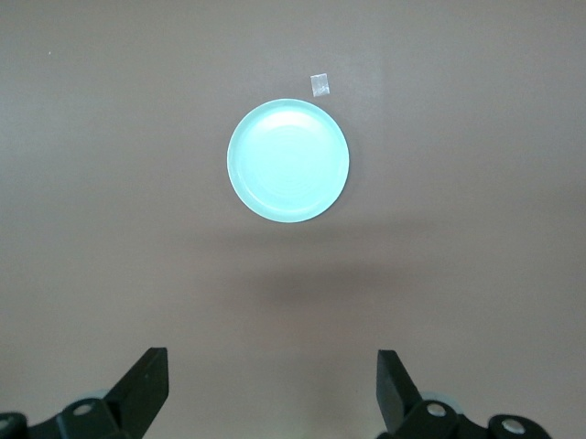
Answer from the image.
**Question:** what depth is the surface at 428,416 at
**Answer:** 101 millimetres

**Question:** Tell me which of the surface at 17,369 and the surface at 309,155 is more distant from the lens.
**Answer:** the surface at 17,369

**Question:** Which is farther away in this picture, the surface at 353,415 or the surface at 432,23?
**Answer:** the surface at 353,415

**Question:** Along the viewing direction, how far away is the surface at 546,388?
**Answer:** 581 millimetres

**Question:** Let me know the depth of the surface at 455,61.
**Answer:** 497 millimetres

**Question:** Next, the distance between the surface at 353,415 and the surface at 309,155.
**Answer:** 456 millimetres

**Question:** how far between the surface at 428,416 and the surface at 455,61
**Answer:** 523 millimetres

